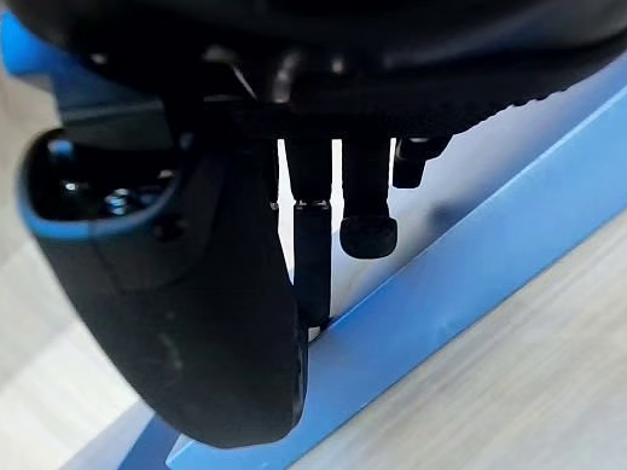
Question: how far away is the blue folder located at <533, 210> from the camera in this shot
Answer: 11.0 centimetres from the camera.

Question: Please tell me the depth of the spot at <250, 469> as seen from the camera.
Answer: Estimated at 13.1 centimetres.

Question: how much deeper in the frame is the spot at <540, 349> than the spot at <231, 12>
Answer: The gap is 4.4 centimetres.

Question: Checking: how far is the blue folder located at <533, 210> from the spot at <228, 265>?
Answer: Estimated: 9.8 centimetres.

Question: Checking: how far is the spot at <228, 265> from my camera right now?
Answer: Close to 5.8 centimetres.

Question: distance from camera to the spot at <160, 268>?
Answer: Close to 5.2 centimetres.

